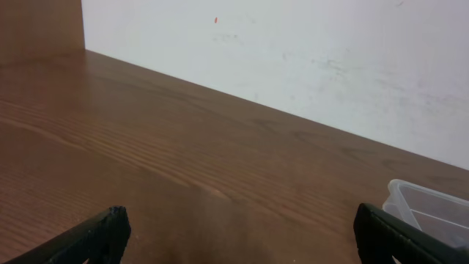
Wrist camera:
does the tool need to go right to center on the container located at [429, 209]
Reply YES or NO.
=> YES.
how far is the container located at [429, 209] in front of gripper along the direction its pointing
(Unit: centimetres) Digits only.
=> 14.4
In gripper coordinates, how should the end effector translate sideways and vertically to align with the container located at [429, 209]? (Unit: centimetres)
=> right by 23.3, down by 13.6
